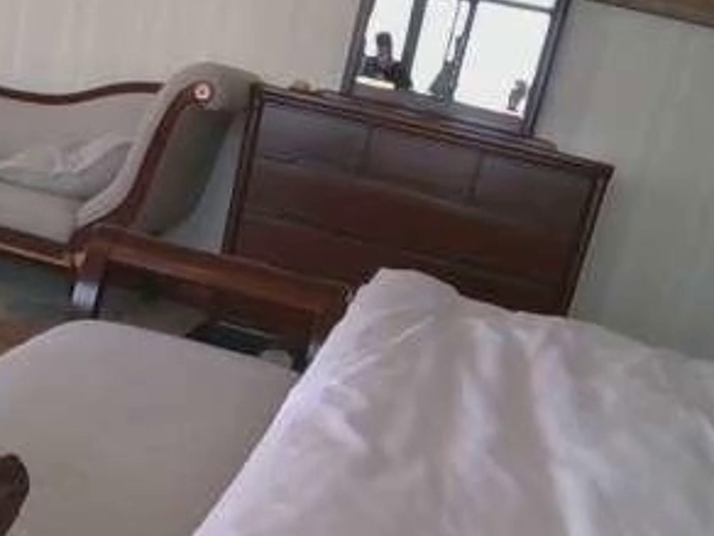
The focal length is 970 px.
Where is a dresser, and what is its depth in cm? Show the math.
Position in the image: (350, 187)
Opposite edges: (238, 164), (586, 244)
Apparent span = √((586 - 238)² + (244 - 164)²) = 357 px
Real span ≈ 113.2 cm
Depth = focal length × real span / apparent span = 970 × 113.2 / 357 = 307.6 cm
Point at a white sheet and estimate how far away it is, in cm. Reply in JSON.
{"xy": [470, 463], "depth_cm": 85.8}
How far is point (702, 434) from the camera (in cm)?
113.3
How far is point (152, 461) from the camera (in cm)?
116.9
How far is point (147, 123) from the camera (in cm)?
286.5
